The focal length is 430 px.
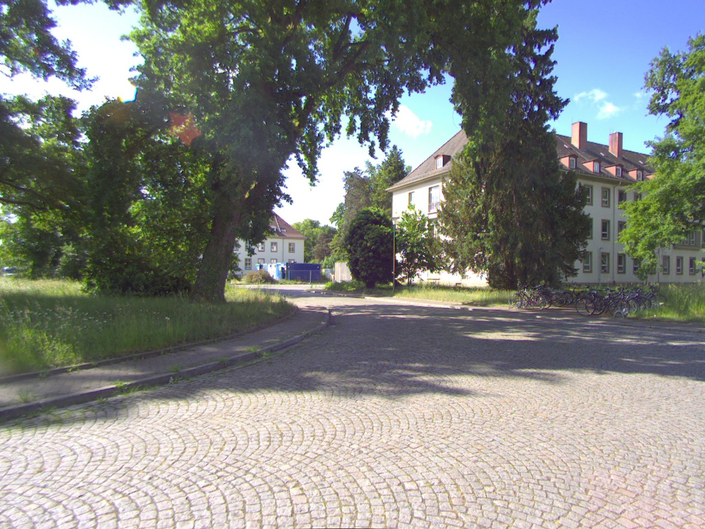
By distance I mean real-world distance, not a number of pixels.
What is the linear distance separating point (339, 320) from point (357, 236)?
21.2 m

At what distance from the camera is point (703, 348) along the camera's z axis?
29.2 feet

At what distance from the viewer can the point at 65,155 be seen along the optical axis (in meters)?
18.3

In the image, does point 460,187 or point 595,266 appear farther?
point 595,266

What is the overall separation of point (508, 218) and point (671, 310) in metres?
12.6

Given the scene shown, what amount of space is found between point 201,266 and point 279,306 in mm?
3476

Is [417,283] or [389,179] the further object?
[389,179]

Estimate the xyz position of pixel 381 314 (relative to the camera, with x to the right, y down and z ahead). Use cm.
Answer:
(107, 176, 1578)

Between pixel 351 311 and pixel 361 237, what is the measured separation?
17.7m

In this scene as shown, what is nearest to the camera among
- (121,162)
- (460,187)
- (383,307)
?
(121,162)

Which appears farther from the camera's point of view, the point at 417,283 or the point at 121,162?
the point at 417,283

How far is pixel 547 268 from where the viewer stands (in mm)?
26840

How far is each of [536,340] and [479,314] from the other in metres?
5.53

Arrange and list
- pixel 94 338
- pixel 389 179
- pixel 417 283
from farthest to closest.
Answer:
pixel 389 179 → pixel 417 283 → pixel 94 338

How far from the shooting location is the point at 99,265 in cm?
2179

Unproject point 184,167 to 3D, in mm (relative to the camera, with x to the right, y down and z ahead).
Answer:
(-7287, -4054, 18773)

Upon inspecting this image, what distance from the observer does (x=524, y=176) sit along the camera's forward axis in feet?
92.2

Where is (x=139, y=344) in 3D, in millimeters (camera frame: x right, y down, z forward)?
(-3959, 1424, 8009)

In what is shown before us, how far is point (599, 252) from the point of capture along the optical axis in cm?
4985

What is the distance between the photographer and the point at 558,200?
1181 inches

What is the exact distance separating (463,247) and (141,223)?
18663 mm

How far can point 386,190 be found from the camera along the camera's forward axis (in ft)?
191

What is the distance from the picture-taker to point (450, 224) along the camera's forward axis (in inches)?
1162
